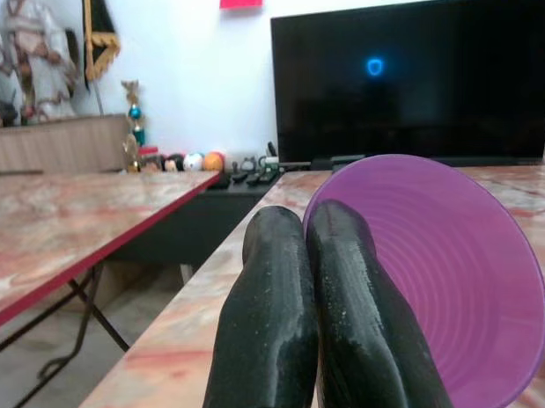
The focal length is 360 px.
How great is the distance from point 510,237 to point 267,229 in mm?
80

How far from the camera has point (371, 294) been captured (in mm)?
63

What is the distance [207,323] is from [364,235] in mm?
328

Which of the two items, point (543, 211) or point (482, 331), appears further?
point (543, 211)

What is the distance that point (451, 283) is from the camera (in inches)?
4.95

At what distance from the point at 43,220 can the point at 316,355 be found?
2.890 feet

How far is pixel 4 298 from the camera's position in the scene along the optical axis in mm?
471

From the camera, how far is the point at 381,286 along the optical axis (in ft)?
0.212

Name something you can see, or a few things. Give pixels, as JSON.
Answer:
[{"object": "dark television", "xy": [416, 80]}]

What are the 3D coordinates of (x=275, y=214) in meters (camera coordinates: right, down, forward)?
(0.001, 0.003, 0.094)

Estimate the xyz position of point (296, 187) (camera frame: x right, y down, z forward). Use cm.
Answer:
(5.7, -3.8, 85.0)

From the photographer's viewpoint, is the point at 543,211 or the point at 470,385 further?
the point at 543,211

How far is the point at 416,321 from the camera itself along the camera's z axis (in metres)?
0.063

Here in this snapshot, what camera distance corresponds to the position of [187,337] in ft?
1.170

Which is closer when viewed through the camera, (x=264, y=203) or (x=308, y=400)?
(x=308, y=400)

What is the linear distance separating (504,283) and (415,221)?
3.4cm

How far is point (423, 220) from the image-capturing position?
130mm

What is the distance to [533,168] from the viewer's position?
0.846 m
